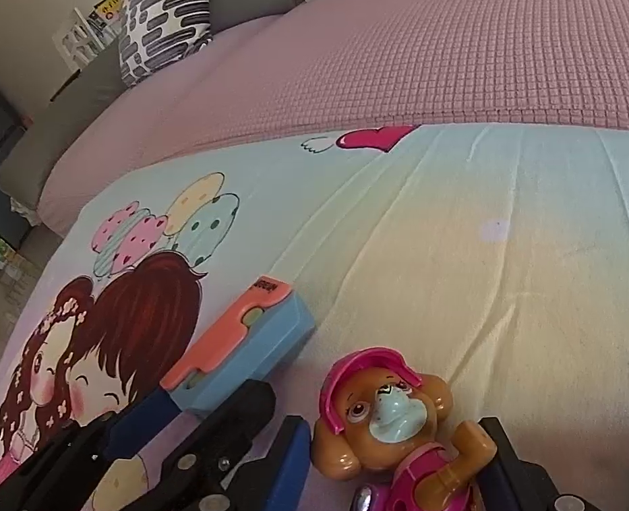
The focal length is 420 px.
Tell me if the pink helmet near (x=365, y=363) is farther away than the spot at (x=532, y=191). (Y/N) N
